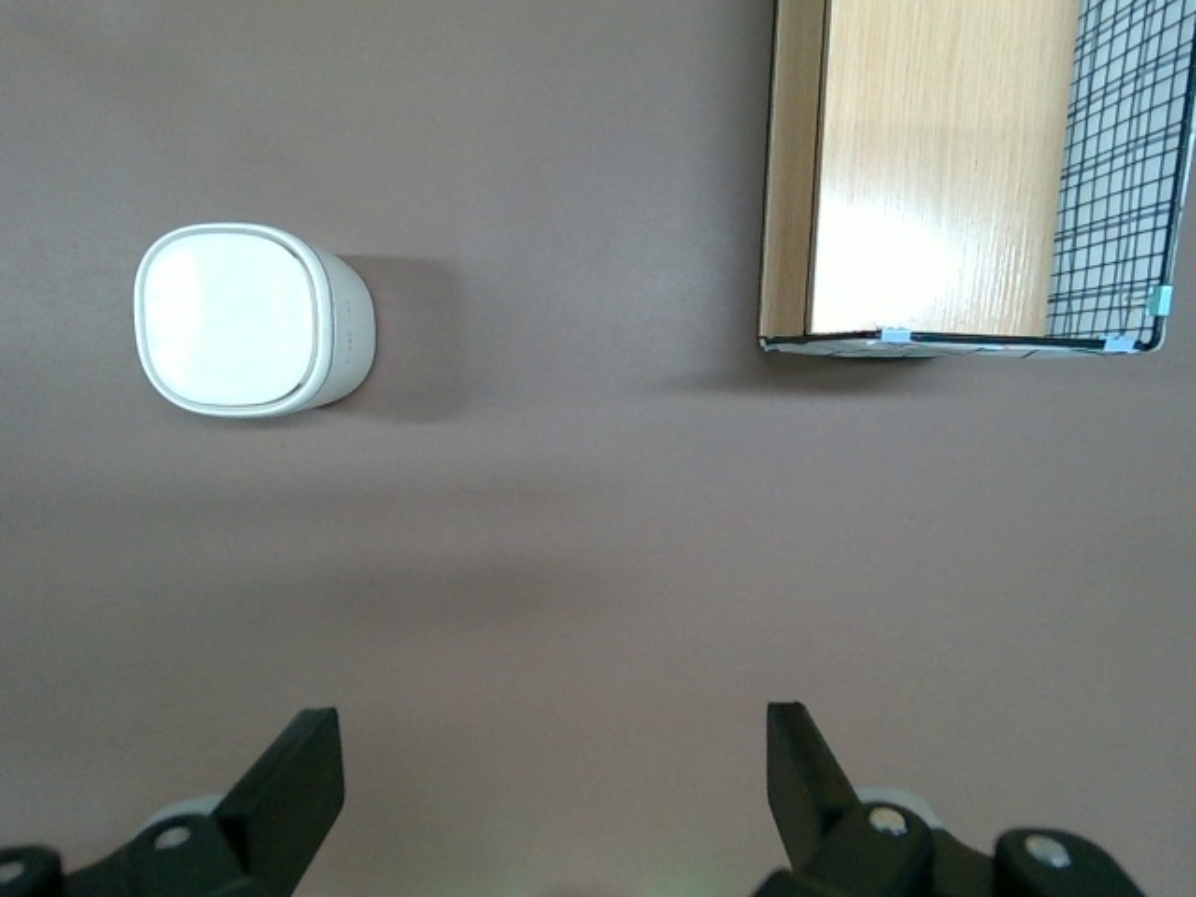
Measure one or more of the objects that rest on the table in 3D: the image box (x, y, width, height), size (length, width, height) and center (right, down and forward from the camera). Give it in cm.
1. white plastic container: [135, 222, 241, 197]; [13.7, 12.6, 13.9]; [-24.6, -9.4, 54.8] cm

